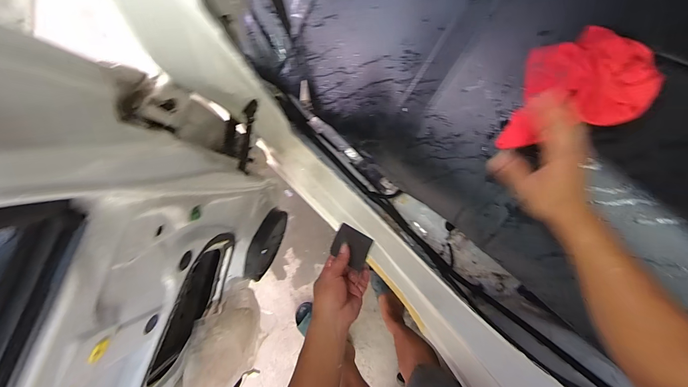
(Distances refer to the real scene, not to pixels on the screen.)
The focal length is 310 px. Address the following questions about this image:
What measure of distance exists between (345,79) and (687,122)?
58.9 centimetres

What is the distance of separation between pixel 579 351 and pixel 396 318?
58.3 centimetres

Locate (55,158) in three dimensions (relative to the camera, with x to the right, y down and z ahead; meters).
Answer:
(-0.181, -0.022, 0.195)

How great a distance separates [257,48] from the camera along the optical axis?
79.6 cm

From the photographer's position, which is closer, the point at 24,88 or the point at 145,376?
the point at 24,88

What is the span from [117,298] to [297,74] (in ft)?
2.09

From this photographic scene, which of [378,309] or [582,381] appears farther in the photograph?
[378,309]

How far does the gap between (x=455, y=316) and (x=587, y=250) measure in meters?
0.40

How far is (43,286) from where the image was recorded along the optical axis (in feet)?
0.72

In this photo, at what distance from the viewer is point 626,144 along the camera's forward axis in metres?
0.45

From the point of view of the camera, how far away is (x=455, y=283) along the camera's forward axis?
0.79m

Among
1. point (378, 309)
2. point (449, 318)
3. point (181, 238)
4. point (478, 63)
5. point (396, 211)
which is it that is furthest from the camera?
point (378, 309)

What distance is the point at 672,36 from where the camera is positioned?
0.50 m

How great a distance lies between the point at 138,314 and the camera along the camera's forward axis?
0.35 m

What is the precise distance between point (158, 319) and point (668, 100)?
0.75 m

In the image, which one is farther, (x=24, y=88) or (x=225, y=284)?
(x=225, y=284)

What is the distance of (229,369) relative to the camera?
576 mm

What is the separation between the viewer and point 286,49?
789 mm

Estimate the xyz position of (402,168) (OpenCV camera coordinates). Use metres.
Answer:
(0.126, -0.054, 0.662)

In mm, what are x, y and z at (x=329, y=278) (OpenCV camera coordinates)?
(-23, 131, 478)

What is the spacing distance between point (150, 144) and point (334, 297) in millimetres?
309

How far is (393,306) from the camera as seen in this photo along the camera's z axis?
3.562 ft

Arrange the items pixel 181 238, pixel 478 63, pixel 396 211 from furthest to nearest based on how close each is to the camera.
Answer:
pixel 396 211, pixel 478 63, pixel 181 238
